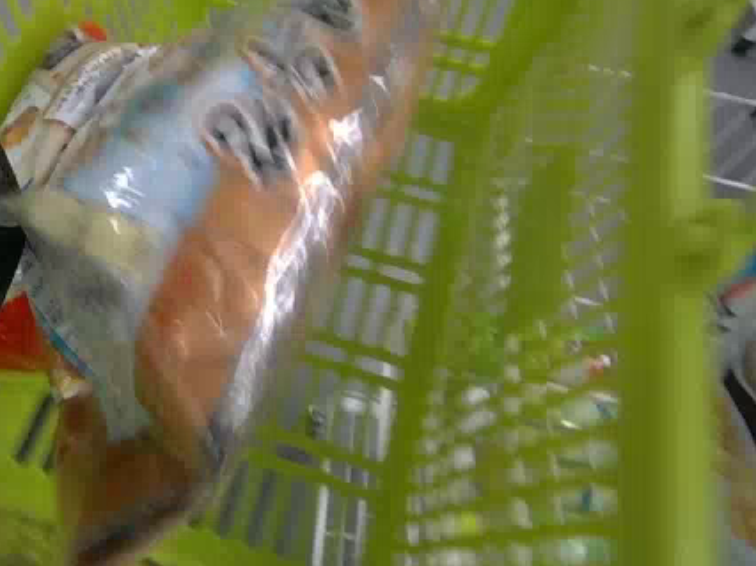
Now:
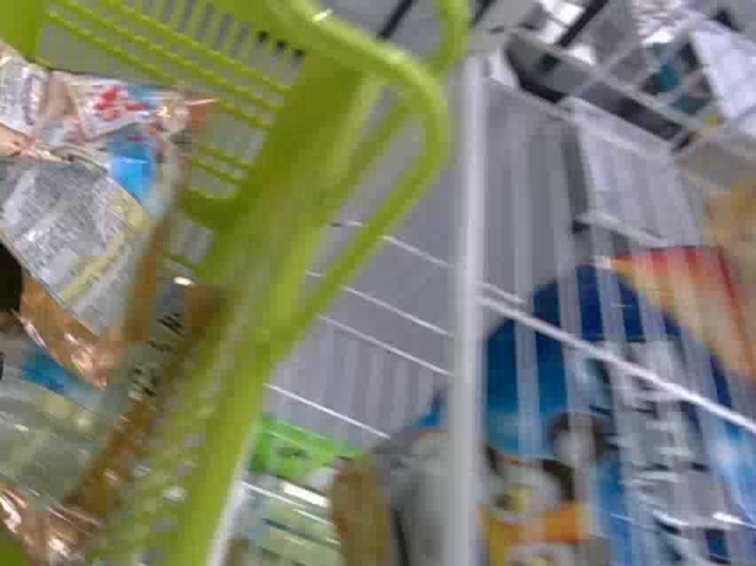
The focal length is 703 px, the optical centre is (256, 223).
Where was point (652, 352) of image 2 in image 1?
out of view
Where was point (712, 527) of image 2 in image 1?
out of view
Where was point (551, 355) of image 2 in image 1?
out of view
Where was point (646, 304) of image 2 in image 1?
out of view
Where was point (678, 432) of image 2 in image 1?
out of view
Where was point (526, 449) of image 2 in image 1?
out of view
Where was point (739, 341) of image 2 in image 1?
out of view
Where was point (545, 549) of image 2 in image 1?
out of view
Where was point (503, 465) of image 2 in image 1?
out of view
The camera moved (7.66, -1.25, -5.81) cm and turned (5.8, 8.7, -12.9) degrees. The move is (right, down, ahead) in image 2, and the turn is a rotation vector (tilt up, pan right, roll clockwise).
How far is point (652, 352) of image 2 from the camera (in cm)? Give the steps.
In image 1: out of view, so can't triangulate
Estimated depth: about 37.3 cm
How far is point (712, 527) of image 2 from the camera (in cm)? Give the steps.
In image 1: out of view, so can't triangulate
Estimated depth: about 32.1 cm
